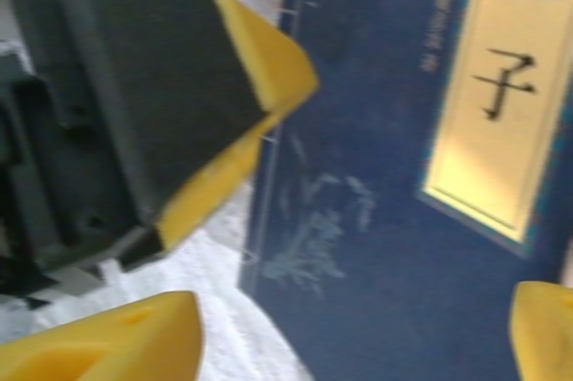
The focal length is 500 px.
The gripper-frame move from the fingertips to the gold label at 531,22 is 0.04 metres to the right, 0.04 metres up and 0.05 metres forward.
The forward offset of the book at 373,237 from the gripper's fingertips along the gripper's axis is 0.06 metres.
